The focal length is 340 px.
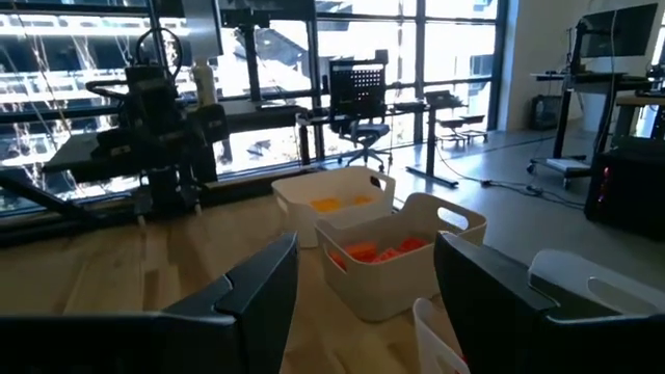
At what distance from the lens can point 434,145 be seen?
3.443 meters

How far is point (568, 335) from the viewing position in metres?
0.053

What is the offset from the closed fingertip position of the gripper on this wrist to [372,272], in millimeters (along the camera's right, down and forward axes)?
(24, 69, 236)

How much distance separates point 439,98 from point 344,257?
3.024m

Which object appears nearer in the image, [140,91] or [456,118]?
[140,91]

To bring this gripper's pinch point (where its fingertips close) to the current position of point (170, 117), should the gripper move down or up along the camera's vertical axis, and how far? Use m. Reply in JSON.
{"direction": "up", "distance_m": 0.133}

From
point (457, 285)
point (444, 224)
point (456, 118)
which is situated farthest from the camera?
point (456, 118)

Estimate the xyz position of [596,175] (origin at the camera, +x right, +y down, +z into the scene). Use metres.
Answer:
(1.860, -0.091, 2.397)

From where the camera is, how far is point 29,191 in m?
0.581

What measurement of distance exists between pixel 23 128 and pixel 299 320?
3.391m

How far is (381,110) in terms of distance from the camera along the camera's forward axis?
9.370 ft

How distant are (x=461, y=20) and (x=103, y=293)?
195.03 inches

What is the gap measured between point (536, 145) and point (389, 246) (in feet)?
15.905

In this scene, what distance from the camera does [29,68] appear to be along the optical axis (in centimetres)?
256.0

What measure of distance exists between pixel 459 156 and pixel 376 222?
398.7 cm

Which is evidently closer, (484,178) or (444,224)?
(444,224)

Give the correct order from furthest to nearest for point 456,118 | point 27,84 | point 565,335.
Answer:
1. point 456,118
2. point 27,84
3. point 565,335

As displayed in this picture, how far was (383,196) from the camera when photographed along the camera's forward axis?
0.576 metres

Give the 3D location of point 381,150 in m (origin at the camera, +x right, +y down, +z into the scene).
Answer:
(0.534, -0.463, 4.144)

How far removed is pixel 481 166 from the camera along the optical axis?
3742 millimetres

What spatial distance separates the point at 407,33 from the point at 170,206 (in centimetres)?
408.5

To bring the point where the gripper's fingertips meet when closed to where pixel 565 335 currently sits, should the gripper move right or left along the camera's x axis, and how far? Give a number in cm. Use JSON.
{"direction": "right", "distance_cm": 2.6}

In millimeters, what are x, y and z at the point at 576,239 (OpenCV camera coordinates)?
(1585, 345, 2222)

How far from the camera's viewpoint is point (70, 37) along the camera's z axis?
261.7cm

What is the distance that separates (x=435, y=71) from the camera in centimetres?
443.2

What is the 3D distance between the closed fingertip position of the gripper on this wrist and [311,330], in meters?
0.295

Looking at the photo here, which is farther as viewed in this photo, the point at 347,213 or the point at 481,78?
the point at 481,78
